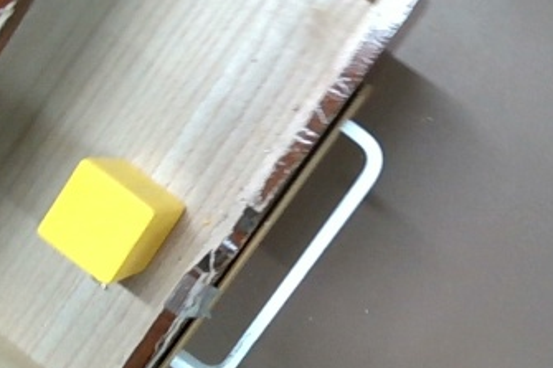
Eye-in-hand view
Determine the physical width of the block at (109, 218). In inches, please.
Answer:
approximately 2.4 in
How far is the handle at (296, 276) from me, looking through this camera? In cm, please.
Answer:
approximately 34.1 cm
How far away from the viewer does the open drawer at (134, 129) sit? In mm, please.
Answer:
approximately 378 mm
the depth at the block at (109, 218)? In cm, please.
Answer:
approximately 33.1 cm
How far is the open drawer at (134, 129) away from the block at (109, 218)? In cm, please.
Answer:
approximately 6.9 cm
